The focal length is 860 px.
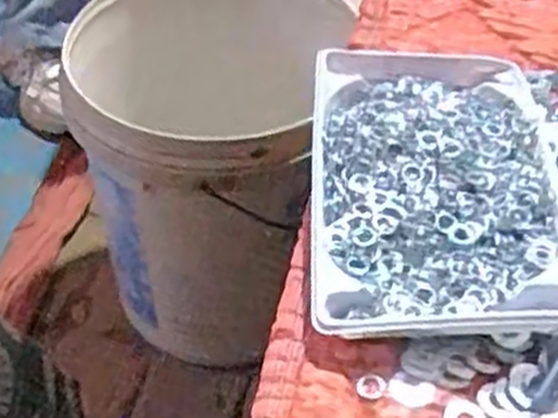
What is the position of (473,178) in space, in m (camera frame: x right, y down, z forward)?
(0.120, -0.019, 0.537)

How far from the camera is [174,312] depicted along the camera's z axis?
3.083ft

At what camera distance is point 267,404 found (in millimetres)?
465

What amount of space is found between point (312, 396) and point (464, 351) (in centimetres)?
9.1

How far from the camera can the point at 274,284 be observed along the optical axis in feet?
2.69

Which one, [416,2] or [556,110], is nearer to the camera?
[556,110]

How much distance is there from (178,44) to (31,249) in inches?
14.47

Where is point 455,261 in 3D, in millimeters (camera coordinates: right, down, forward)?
(102, 30, 505)

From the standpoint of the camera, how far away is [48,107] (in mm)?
1162

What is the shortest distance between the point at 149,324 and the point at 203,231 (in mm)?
240

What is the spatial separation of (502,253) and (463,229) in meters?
0.03

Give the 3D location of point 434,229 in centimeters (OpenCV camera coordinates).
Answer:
(9.2, 1.2, 51.6)

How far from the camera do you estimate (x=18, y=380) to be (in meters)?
0.42

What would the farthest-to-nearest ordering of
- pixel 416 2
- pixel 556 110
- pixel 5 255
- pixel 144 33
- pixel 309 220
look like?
1. pixel 5 255
2. pixel 144 33
3. pixel 416 2
4. pixel 556 110
5. pixel 309 220

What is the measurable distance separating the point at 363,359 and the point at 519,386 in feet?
0.27

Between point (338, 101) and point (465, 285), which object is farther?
point (338, 101)

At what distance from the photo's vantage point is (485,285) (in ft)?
1.62

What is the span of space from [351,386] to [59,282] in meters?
0.69

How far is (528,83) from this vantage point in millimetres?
622

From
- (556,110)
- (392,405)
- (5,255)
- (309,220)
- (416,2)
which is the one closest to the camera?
(392,405)

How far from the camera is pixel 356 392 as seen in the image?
46.9 cm

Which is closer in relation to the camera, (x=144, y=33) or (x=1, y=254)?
(x=144, y=33)

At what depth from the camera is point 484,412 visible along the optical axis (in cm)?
46.5
